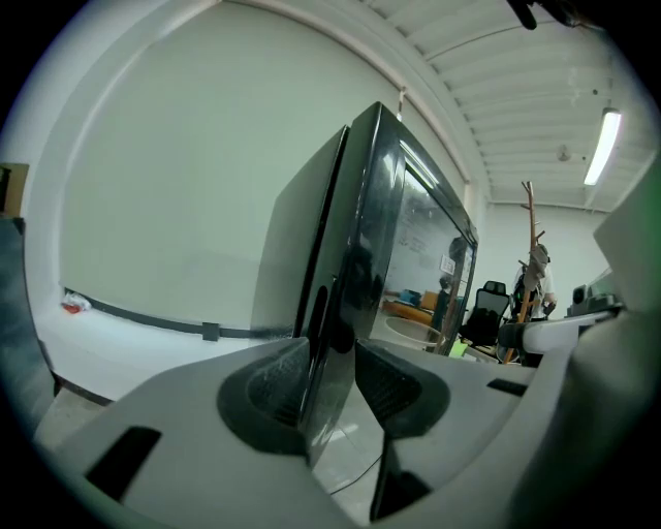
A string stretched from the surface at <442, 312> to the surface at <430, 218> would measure 133 millimetres.
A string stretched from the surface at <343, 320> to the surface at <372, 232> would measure 63 millimetres.
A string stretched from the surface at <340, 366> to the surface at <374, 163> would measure 150 millimetres.
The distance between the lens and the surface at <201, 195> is 481 millimetres.
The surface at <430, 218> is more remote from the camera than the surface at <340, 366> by 39 millimetres.
